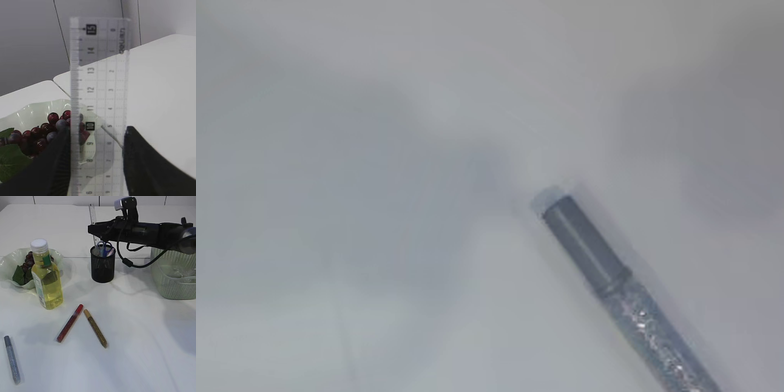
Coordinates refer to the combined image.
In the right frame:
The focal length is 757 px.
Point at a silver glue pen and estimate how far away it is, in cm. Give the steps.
Location: (641, 332)
Edge pixels: (624, 336), (660, 309)
Apparent size = √((660 − 624)² + (336 − 309)²) = 45 px
Real size ≈ 1.5 cm
Distance = focal length × real size ÷ apparent size = 757 × 1.5 ÷ 45 = 25.2 cm
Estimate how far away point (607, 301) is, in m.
0.240
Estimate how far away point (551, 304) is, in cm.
24.6
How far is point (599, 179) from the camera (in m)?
0.243
